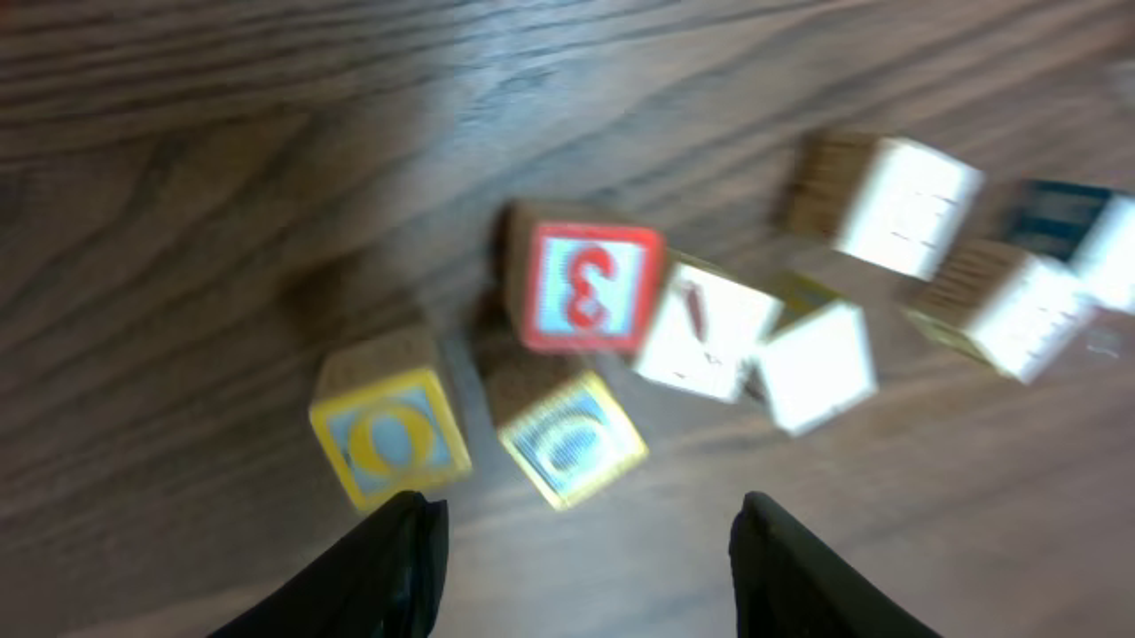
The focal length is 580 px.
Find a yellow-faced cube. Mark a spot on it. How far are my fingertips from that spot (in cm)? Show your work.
Where the fingertips would meet: at (563, 523), depth ≈ 9.5 cm
Yellow-faced cube: at (564, 427), depth ≈ 14.3 cm
Forward = object depth − fingertip depth = 14.3 − 9.5 = 4.8 cm
Right of the fingertips ≈ 0.0 cm
Down from the fingertips ≈ -0.7 cm
Total distance = √(forward² + right² + down²) = √(4.8² + 0.0² + (-0.7)²) = 4.9 cm
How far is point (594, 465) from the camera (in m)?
0.15
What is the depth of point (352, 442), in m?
0.13
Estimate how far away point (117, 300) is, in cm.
13.6
